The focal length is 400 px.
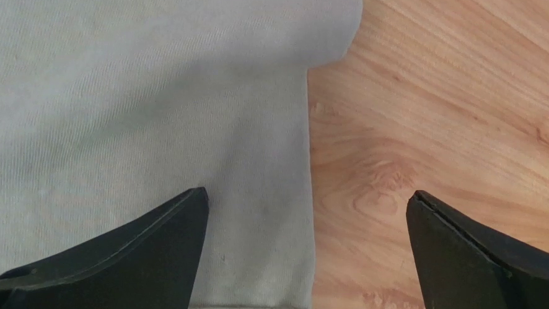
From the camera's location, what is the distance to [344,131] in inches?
6.77

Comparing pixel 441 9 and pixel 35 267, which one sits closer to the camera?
pixel 35 267

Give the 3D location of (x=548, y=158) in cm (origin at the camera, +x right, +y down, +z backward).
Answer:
(15.7, 0.2, -21.5)

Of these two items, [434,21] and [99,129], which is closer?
[99,129]

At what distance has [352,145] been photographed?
0.17 metres

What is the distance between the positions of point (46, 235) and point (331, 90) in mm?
118

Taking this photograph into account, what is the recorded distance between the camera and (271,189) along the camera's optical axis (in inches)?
6.52

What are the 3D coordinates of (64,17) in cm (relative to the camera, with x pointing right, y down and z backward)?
(-6.8, -4.5, -13.4)

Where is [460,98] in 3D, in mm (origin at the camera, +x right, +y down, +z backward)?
(91, -27, -188)

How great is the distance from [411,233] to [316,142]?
2.13 inches

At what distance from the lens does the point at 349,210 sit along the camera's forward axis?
17.9 cm

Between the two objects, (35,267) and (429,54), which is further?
(429,54)

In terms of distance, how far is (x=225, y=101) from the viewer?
0.505ft

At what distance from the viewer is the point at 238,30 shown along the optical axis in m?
0.15

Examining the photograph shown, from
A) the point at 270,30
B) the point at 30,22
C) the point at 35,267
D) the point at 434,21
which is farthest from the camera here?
the point at 434,21

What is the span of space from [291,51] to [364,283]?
0.369 ft

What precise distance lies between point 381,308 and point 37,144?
0.535ft

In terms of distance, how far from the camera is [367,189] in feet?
0.59

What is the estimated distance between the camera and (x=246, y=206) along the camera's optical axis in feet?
0.54

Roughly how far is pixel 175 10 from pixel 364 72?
8.0 cm

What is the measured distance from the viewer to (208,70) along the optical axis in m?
0.15

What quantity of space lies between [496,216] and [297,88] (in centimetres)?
13.6

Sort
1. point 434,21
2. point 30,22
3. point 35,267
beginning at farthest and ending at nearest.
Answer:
point 434,21 > point 30,22 > point 35,267
